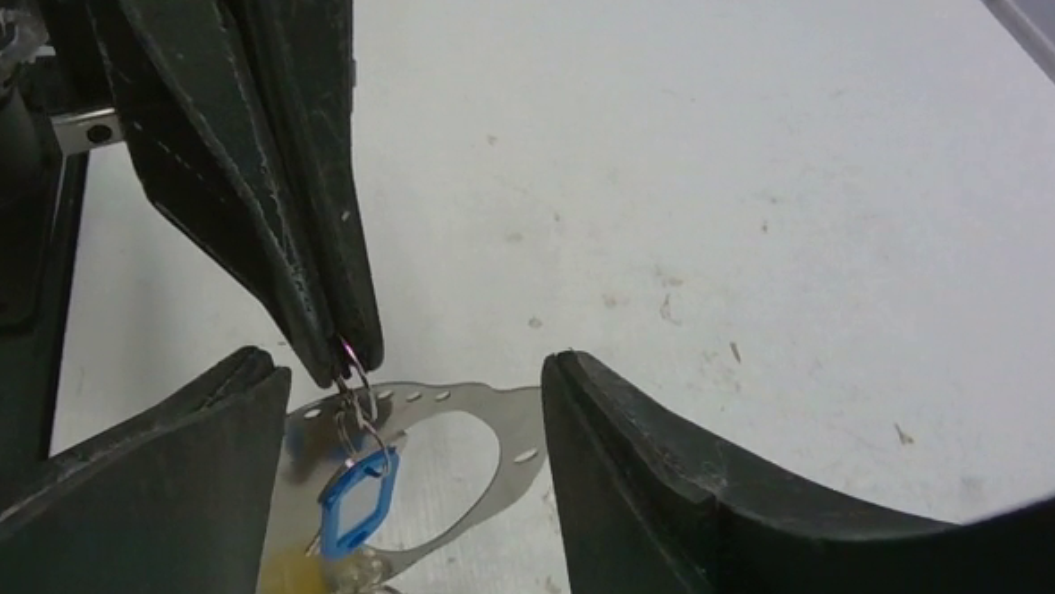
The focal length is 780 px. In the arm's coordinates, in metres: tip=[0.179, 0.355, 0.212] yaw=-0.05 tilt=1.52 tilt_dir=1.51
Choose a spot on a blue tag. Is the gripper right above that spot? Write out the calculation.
Blue tag: pixel (372, 471)
Spot straight below the gripper: (396, 460)
Gap right in the picture ≈ -0.006 m
Gap up in the picture ≈ -0.002 m
Picture right, in the arm's axes = (cos(yaw), sin(yaw)) = (cos(-0.05), sin(-0.05)) = (0.999, -0.050)
Picture up, in the arm's axes = (-sin(yaw), cos(yaw)) = (0.050, 0.999)
Move = gap right * picture right + gap up * picture up = -0.006 * (0.999, -0.050) + (-0.002) * (0.050, 0.999) = (-0.006, -0.002) m
Target = tip + move = (0.179, 0.355) + (-0.006, -0.002) = (0.173, 0.353) m
Distance to move = sqrt((-0.006)^2 + (-0.002)^2) = 0.006 m
Lined up (within 0.02 m)? 0.006 < 0.02, so yes
